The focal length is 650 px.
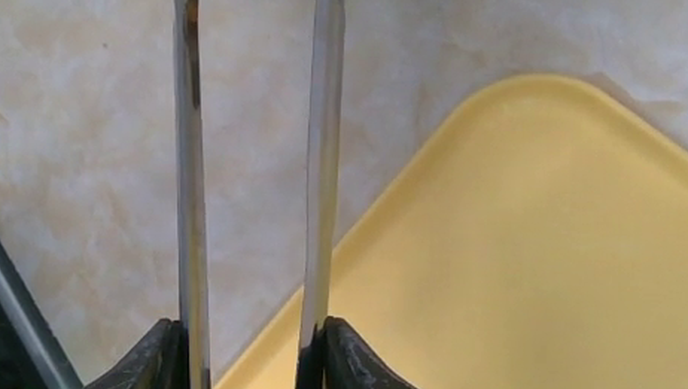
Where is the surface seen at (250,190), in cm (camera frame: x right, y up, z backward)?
(-4.0, 0.2, -27.0)

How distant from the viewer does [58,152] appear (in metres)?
0.307

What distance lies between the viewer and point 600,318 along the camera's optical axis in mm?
220

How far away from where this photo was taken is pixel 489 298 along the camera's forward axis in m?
0.232

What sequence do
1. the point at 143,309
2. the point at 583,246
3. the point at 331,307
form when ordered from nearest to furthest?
the point at 583,246, the point at 331,307, the point at 143,309

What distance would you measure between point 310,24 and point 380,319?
12.2 cm

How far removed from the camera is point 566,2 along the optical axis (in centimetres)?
23.8

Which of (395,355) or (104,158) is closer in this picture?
(395,355)

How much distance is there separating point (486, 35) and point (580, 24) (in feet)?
0.102

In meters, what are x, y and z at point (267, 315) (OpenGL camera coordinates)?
(-0.032, -0.050, -0.263)

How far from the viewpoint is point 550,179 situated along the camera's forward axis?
230 millimetres

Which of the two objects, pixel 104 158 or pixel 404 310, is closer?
pixel 404 310

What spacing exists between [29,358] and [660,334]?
270 millimetres

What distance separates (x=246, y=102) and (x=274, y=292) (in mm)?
82

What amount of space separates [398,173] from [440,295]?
0.160 feet

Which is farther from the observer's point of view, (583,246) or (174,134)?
(174,134)

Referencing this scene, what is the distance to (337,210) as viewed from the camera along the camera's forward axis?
25.7cm

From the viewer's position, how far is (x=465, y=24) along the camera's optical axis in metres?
0.249

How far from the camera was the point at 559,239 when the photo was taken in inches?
8.92

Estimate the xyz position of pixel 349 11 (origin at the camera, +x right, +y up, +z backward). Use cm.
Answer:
(0.1, 7.3, -26.4)

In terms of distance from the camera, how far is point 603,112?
0.224 metres

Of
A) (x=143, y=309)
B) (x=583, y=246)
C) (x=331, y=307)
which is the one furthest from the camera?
(x=143, y=309)

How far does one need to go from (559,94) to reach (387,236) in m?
0.076
